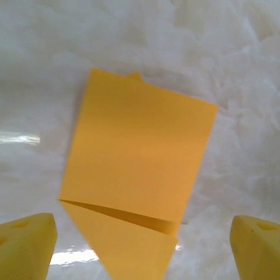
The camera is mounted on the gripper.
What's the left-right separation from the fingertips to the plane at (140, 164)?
0.2cm left
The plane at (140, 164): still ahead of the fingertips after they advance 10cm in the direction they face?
No
